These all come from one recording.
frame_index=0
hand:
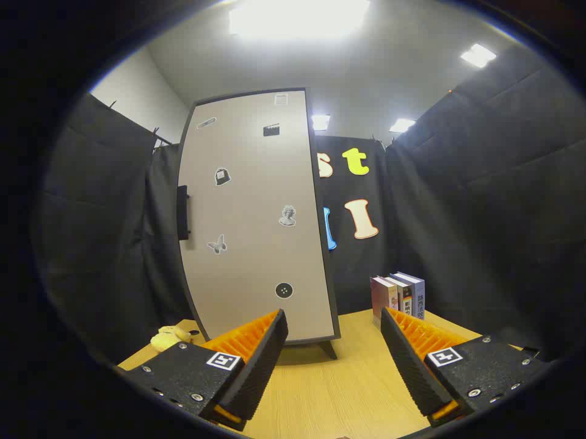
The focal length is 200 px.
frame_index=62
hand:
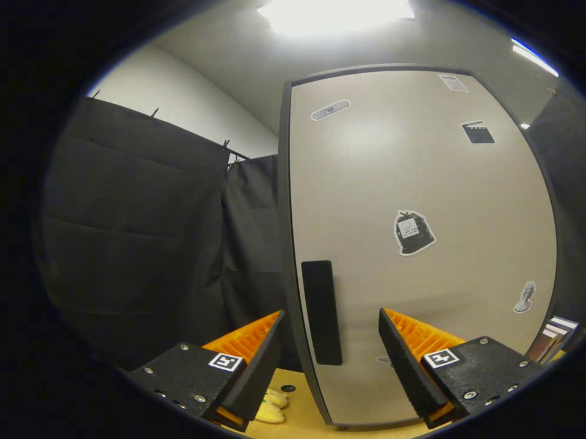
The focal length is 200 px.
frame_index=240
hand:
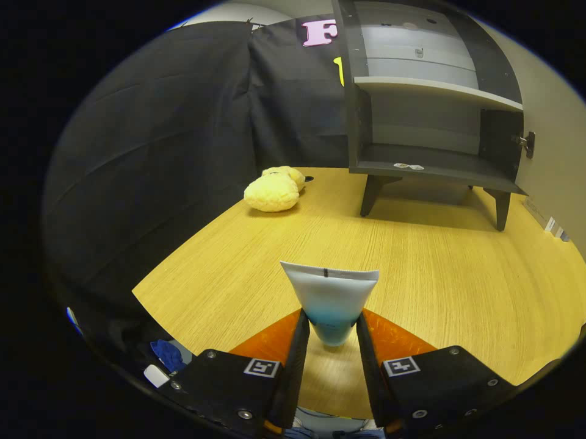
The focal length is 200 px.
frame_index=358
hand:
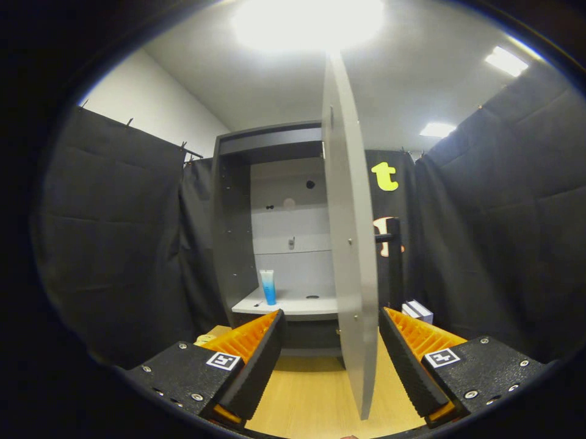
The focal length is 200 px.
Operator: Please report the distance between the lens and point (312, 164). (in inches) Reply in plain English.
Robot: 33.0 inches from the camera.
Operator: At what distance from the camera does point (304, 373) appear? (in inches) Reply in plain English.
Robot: Around 19.2 inches.
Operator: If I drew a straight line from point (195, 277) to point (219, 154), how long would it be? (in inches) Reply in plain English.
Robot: They're about 35.3 inches apart.
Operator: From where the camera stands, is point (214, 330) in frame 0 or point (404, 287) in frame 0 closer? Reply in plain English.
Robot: Point (214, 330) in frame 0 sits closer.
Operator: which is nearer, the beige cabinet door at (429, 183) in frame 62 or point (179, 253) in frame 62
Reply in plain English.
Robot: The beige cabinet door at (429, 183) in frame 62 is closest.
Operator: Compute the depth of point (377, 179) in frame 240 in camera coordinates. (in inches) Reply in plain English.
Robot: Point (377, 179) in frame 240 sits about 13.6 inches away.
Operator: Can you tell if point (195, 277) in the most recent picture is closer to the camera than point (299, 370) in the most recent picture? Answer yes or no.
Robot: No.
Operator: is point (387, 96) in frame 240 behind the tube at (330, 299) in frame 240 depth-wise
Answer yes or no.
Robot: Yes.
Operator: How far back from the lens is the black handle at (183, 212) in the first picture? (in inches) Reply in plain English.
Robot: That's 17.6 inches.
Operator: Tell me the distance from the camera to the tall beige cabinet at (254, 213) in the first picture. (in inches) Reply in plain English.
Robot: It's 17.9 inches away.
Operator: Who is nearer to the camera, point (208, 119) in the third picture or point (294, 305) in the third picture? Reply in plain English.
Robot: Closer: point (294, 305) in the third picture
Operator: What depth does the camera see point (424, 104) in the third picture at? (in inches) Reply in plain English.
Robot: 14.1 inches or so.
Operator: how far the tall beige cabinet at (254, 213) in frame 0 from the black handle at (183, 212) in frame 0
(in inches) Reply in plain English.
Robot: Just about 7.4 inches.
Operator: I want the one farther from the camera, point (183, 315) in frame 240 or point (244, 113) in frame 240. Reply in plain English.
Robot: That would be point (244, 113) in frame 240.
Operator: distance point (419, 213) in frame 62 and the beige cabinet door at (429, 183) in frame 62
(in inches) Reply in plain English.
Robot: Just about 1.6 inches.
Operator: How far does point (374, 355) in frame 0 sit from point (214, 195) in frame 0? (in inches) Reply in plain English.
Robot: Approximately 25.6 inches.
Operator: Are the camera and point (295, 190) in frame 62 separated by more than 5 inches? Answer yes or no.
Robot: Yes.
